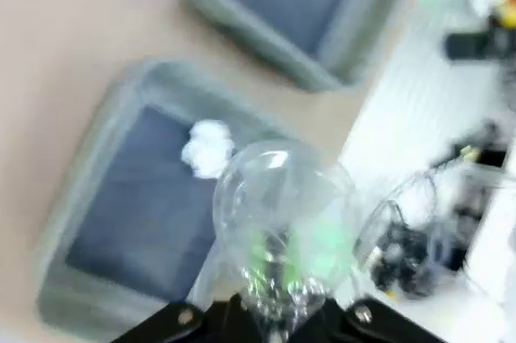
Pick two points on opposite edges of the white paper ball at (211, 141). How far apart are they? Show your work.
Actual span ≈ 6.7 cm
Opposite edges: (192, 173), (224, 122)
Apparent span = √((224 - 192)² + (173 - 122)²) = 60 px
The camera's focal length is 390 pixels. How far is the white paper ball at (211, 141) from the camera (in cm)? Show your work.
Distance = focal length · actual span / apparent span = 390 · 6.7 / 60 = 43.5 cm
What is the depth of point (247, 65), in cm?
46.2
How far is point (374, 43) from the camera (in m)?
0.452
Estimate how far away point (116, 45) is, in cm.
39.3
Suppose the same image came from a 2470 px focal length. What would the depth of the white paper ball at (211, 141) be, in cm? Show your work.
Distance = focal length · actual span / apparent span = 2470 · 6.7 / 60 = 275.8 cm
